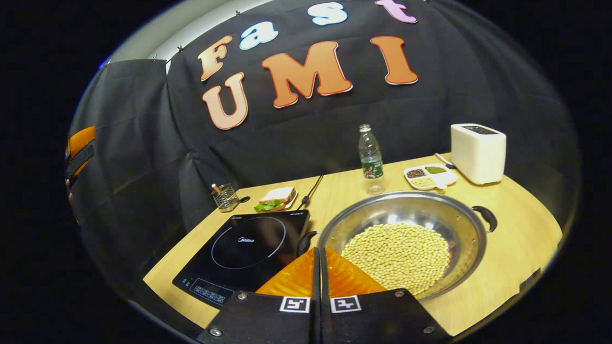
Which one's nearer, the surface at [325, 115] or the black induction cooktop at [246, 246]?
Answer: The black induction cooktop at [246, 246] is nearer.
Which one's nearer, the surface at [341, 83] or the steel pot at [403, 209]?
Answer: The steel pot at [403, 209] is nearer.
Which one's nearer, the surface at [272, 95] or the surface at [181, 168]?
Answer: The surface at [272, 95] is nearer.
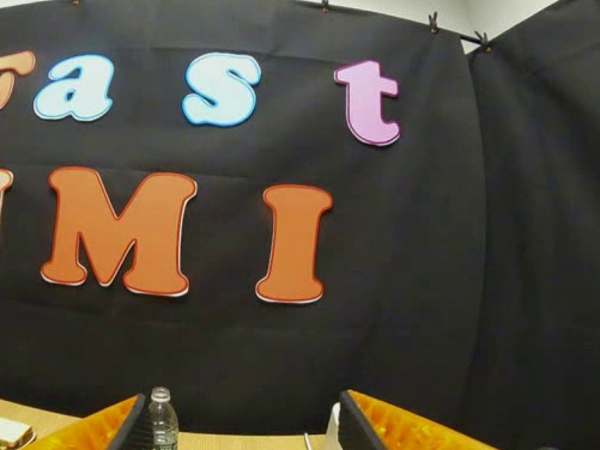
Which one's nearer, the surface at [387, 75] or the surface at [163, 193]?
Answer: The surface at [163, 193] is nearer.
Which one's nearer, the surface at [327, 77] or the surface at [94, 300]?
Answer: The surface at [94, 300] is nearer.
